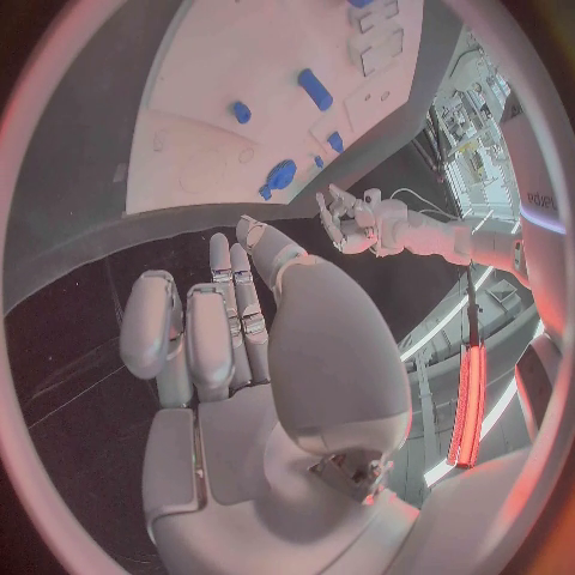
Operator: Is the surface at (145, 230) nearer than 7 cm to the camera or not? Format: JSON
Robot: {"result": false}
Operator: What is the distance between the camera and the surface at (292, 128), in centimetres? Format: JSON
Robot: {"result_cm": 19.8}
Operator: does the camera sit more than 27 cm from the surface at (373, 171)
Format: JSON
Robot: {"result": true}
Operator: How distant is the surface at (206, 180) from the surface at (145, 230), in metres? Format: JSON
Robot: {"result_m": 0.103}
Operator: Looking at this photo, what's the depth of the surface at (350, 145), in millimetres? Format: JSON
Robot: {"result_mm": 324}
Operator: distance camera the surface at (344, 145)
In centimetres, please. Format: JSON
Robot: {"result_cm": 31.1}
